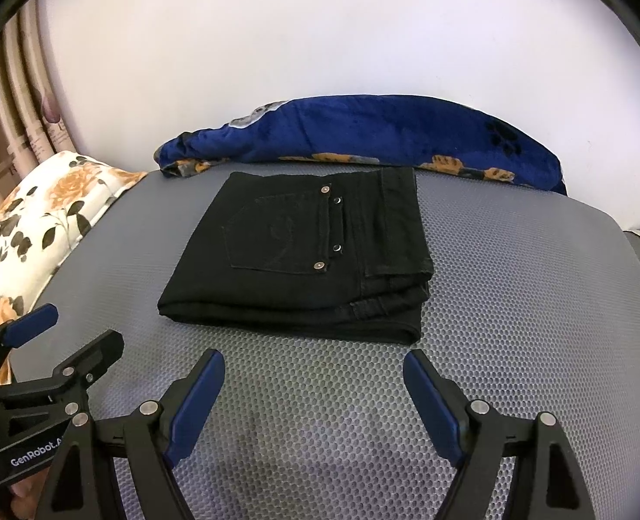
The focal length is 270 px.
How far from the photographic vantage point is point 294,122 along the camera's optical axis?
395 millimetres

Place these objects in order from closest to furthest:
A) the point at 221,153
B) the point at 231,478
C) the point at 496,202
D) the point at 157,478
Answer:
the point at 157,478, the point at 231,478, the point at 496,202, the point at 221,153

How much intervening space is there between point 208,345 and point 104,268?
0.902ft

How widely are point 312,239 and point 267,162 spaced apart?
0.289 m

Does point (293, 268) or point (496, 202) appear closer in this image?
point (293, 268)

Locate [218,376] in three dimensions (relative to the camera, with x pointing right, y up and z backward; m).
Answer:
(-0.044, -0.050, -0.101)

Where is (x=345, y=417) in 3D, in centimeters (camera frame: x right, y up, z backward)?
(1.9, -11.6, -17.2)

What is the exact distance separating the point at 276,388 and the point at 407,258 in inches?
5.89

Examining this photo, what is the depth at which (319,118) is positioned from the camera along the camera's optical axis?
1.261 ft

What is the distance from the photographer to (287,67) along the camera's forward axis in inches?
16.48

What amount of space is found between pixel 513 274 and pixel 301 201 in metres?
0.260

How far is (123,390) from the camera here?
0.631ft

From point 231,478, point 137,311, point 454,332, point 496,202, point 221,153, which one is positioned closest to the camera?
point 231,478

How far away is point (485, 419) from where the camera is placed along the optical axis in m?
0.061

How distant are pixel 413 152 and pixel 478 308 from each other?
0.863 ft

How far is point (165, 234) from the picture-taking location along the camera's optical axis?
0.363 metres

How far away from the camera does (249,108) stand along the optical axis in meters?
0.492

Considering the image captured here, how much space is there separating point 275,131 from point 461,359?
414 millimetres

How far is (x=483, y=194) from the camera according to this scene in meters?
0.355

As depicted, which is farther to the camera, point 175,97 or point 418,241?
point 175,97

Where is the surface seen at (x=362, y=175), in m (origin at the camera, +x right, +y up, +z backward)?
(0.049, 0.098, -0.292)

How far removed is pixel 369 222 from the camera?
0.260 metres
